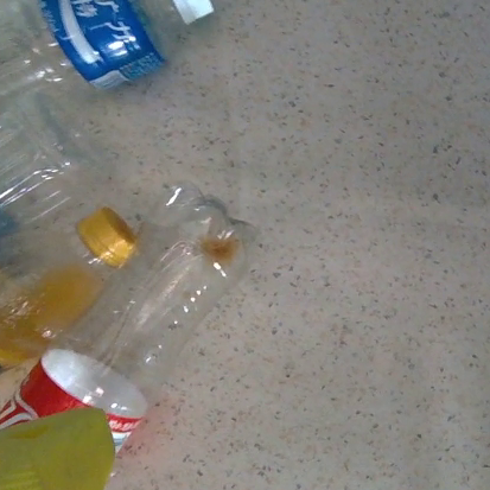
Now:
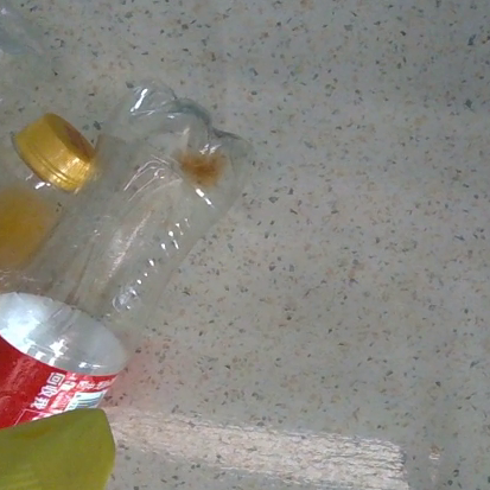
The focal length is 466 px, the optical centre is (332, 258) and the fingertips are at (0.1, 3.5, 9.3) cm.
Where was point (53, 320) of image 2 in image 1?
[91, 371]
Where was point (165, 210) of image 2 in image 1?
[187, 282]
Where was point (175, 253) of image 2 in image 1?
[194, 316]
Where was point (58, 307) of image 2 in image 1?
[94, 363]
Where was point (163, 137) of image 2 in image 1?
[190, 224]
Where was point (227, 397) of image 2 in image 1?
[232, 448]
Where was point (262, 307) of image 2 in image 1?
[265, 366]
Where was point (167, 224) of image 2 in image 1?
[189, 294]
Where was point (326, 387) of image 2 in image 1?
[320, 439]
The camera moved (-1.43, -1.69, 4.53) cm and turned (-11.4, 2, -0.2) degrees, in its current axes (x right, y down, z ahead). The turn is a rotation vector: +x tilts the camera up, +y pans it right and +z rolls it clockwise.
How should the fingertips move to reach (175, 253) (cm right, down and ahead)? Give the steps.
In image 1: (194, 316)
Lens distortion: small
With the camera's turn undone = (194, 316) rotated by (11.4, -2, 0.2) degrees = (177, 223)
Shift in y = 223 - 253 = -30 px
Pixels from centre = 223 - 258 = -35 px
Depth = (focal length * move down - pixels from centre * move ahead) / shift = (466 * (-1.69) - (-35) * 4.53) / (-30) = (-787.54 - (-158.55)) / (-30) = -628.99 / (-30) = 21.0 cm
Right of the camera = (x - centre x) * depth / focal length = (175 - 332) * 21.0 / 466 = -7.1 cm
Down from the camera = (y - centre y) * depth / focal length = (253 - 258) * 21.0 / 466 = -0.2 cm
Offset = (right, down, depth) - fingertips = (-7.1, -0.2, 21.0) - (0.1, 3.5, 9.3) = (-7.2, -3.7, 11.7) cm
Is that point where the fingertips would close? no
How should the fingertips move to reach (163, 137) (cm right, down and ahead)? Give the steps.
In image 1: (190, 224)
Lens distortion: small
With the camera's turn undone = (190, 224) rotated by (11.4, -2, 0.2) degrees = (167, 127)
Shift in y = 127 - 137 = -10 px
Pixels from centre = 127 - 258 = -131 px
Depth = (focal length * move down - pixels from centre * move ahead) / shift = (466 * (-1.69) - (-131) * 4.53) / (-10) = (-787.54 - (-593.43)) / (-10) = -194.11 / (-10) = 19.4 cm
Right of the camera = (x - centre x) * depth / focal length = (163 - 332) * 19.4 / 466 = -7.0 cm
Down from the camera = (y - centre y) * depth / focal length = (137 - 258) * 19.4 / 466 = -5.0 cm
Offset = (right, down, depth) - fingertips = (-7.0, -5.0, 19.4) - (0.1, 3.5, 9.3) = (-7.1, -8.5, 10.1) cm
Is that point where the fingertips would close? no
